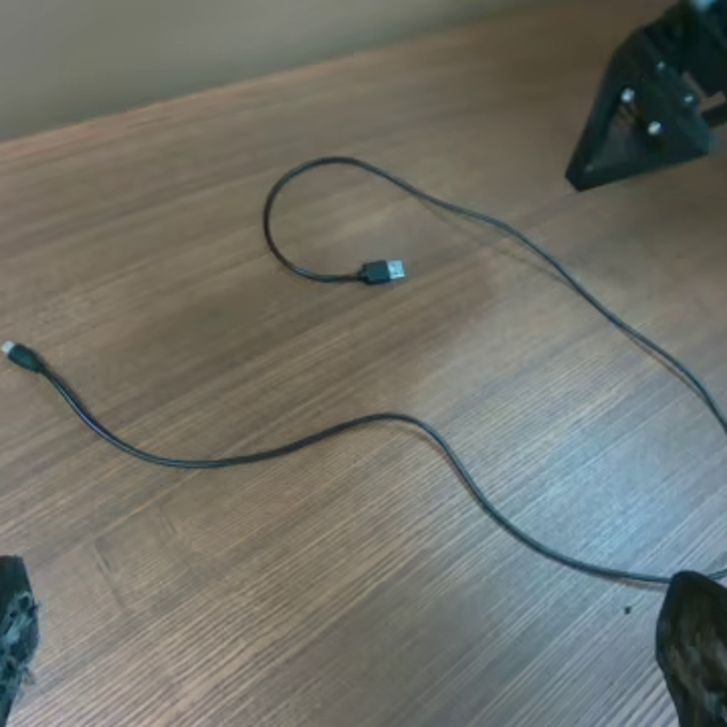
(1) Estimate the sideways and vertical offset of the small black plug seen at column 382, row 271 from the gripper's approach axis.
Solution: right: 0.8 inches and down: 2.8 inches
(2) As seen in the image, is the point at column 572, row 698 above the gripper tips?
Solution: no
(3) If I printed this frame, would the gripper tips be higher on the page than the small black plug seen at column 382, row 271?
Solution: no
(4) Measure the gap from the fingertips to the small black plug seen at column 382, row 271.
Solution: 14.9 inches
